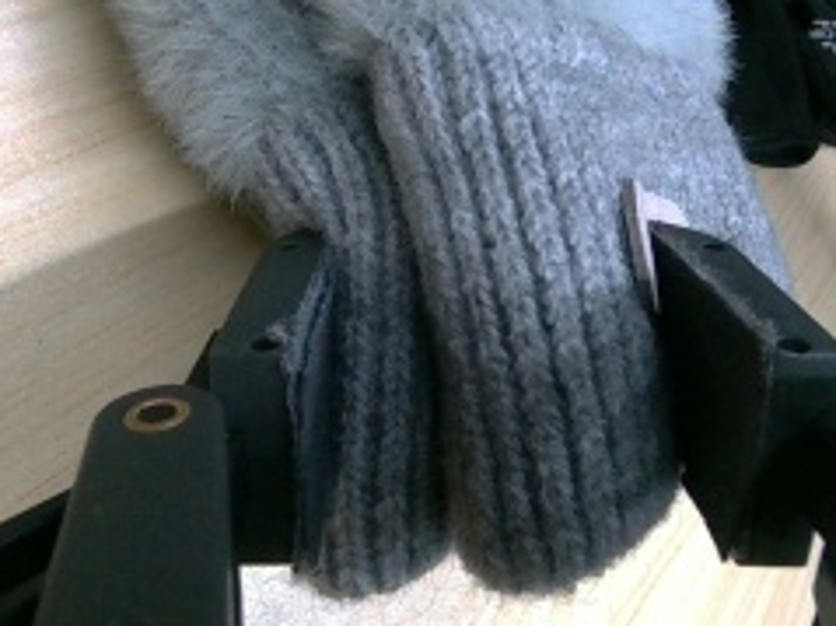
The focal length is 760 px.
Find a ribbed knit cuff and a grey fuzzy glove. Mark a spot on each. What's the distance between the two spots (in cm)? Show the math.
Ribbed knit cuff: at (526, 113), depth ≈ 8.6 cm
Grey fuzzy glove: at (260, 106), depth ≈ 9.4 cm
Difference in the image plane ≈ 3.2 cm
Depth difference = 9.4 - 8.6 = 0.8 cm
Total distance = √(difference in the image plane² + depth difference²) = √(3.2² + 0.8²) = 3.3 cm
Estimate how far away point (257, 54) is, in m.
0.095
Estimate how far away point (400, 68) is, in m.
0.088
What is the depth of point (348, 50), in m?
0.093
